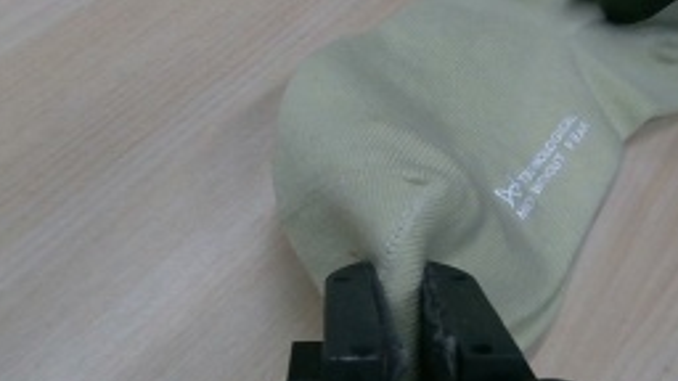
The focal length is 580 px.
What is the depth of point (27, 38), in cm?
15.6
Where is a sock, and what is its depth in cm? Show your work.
Position in the image: (478, 123)
Endpoints: (397, 15), (573, 253)
Apparent size = sqrt((573 - 397)^2 + (253 - 15)^2) = 296 px
Real size: about 8.7 cm
Distance from the camera = focal length * real size / apparent size = 580 * 8.7 / 296 = 17.0 cm
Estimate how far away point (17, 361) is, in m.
0.12
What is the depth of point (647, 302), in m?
0.16
